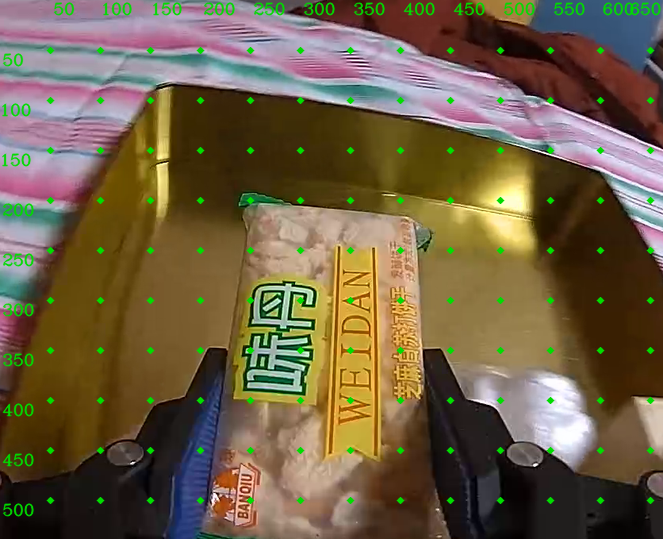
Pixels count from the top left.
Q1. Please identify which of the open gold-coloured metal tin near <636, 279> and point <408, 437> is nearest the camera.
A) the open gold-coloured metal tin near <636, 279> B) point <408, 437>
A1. B)

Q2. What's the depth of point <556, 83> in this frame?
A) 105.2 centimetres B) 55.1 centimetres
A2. B)

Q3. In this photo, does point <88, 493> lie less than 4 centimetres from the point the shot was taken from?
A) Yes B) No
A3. B)

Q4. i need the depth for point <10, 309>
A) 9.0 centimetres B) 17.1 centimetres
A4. B)

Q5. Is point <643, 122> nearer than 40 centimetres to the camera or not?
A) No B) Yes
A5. A)

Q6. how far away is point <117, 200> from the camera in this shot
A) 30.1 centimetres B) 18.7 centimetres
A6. B)

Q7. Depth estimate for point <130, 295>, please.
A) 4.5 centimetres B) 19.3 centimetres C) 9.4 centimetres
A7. B)

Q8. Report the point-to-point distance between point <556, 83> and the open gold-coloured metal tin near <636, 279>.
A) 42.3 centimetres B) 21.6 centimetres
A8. A)

